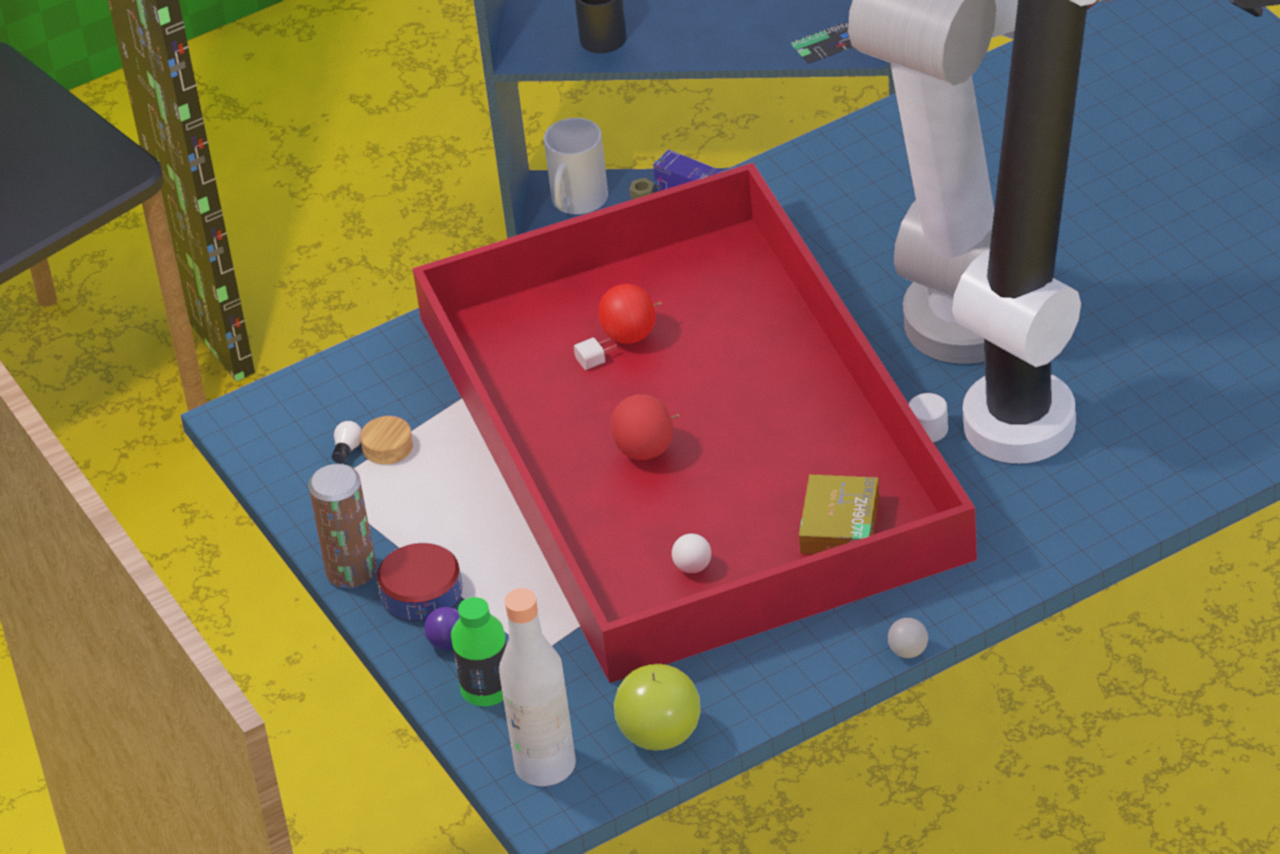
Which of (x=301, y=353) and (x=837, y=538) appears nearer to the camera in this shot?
(x=837, y=538)

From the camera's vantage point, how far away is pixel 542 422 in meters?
4.27

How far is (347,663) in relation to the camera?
5155mm

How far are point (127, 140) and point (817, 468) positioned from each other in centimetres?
141.5

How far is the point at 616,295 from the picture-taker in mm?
4312

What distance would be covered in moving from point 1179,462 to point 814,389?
399mm

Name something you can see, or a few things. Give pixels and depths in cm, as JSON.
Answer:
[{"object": "can", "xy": [342, 525], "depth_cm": 405.3}]

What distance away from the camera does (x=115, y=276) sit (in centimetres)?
574.7

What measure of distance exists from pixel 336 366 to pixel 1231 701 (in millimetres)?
1295

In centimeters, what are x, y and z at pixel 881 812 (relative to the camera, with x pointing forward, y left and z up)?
(489.8, -29.5, -47.1)

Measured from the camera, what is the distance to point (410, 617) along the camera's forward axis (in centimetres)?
407.0

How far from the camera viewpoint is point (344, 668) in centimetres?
514.9

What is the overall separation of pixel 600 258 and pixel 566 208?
128.0 cm

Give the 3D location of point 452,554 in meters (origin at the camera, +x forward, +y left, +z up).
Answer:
(4.095, 0.191, -0.130)

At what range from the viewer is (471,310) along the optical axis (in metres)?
4.41

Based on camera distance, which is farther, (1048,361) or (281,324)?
(281,324)

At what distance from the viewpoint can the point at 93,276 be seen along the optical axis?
5751 millimetres

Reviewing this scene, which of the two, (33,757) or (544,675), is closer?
(544,675)
